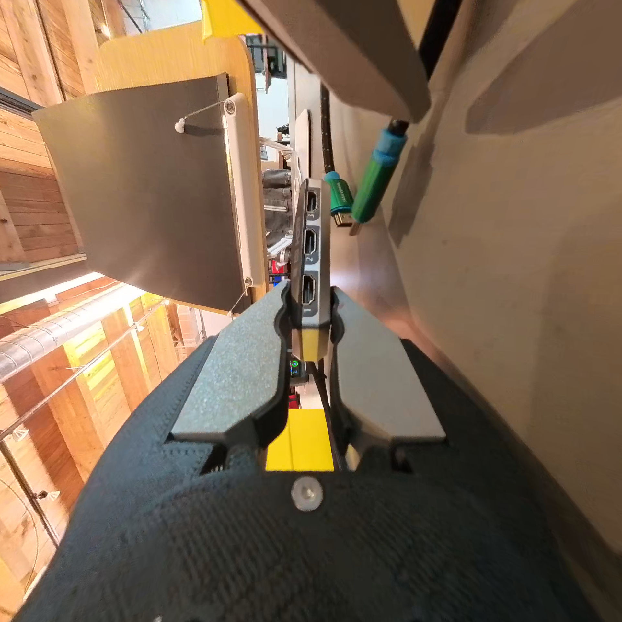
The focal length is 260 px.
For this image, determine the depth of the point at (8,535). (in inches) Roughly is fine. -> The point at (8,535) sits about 82 in away.
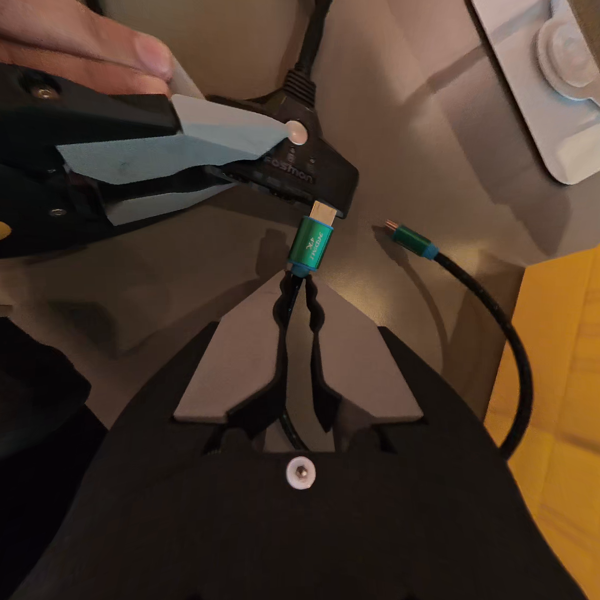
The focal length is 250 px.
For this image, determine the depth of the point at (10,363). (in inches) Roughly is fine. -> The point at (10,363) sits about 3 in away.
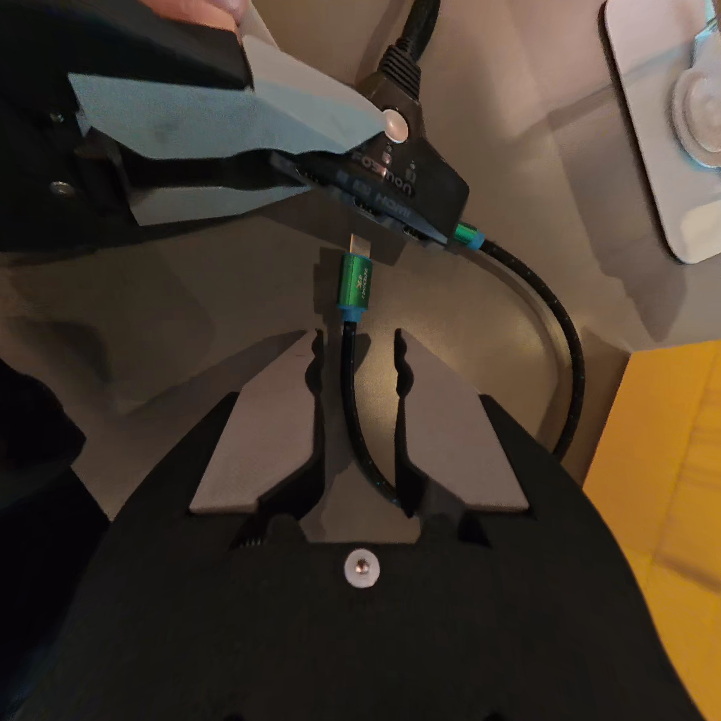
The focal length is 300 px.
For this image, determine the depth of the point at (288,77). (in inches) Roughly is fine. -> The point at (288,77) sits about 4 in away.
